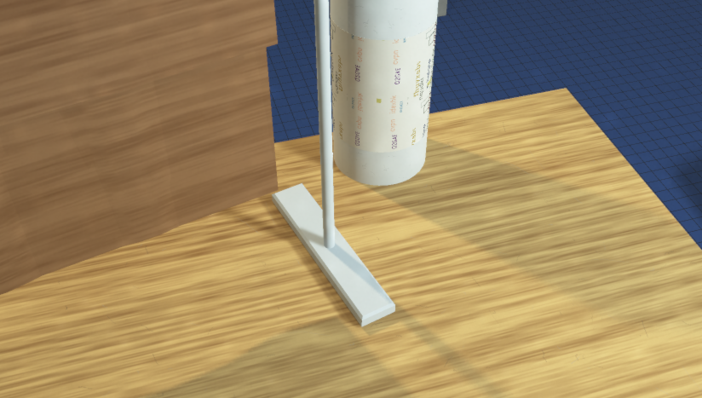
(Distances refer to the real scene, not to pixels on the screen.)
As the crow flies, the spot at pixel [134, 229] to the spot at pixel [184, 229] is 5.2 inches.
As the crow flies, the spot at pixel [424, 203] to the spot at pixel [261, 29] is 11.1 inches.
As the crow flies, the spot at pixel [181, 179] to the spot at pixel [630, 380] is 13.9 inches.
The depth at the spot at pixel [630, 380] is 22.5 inches.
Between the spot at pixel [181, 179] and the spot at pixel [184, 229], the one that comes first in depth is the spot at pixel [181, 179].
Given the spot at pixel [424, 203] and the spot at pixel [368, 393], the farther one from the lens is the spot at pixel [424, 203].
